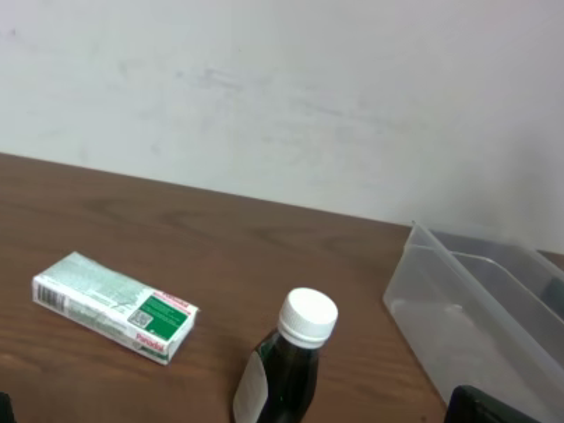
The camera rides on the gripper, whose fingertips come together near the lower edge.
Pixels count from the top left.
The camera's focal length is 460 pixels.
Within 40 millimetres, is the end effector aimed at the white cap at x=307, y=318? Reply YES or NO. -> NO
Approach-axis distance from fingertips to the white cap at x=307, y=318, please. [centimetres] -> 13.1 centimetres.
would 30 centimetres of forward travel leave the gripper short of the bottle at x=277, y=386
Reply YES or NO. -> NO
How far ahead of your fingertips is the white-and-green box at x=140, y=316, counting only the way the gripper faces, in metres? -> About 0.209 metres, forward only.
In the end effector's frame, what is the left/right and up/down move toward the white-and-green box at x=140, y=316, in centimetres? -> You'd move 5.8 centimetres left and 11.8 centimetres down.
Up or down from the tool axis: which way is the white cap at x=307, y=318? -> The gripper should go down.
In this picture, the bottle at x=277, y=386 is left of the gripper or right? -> Right, as far as I can tell.
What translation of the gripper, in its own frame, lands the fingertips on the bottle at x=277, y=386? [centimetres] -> Move the gripper 3.4 centimetres right, 11.2 centimetres down and 13.0 centimetres forward.
